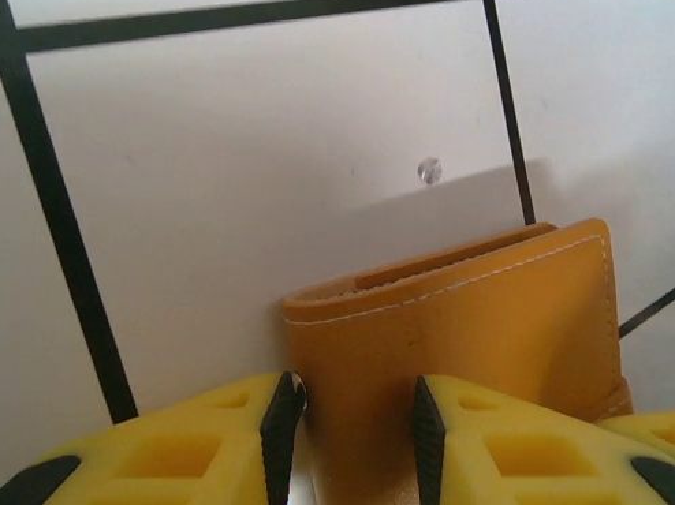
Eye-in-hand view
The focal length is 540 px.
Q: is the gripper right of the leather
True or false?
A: False.
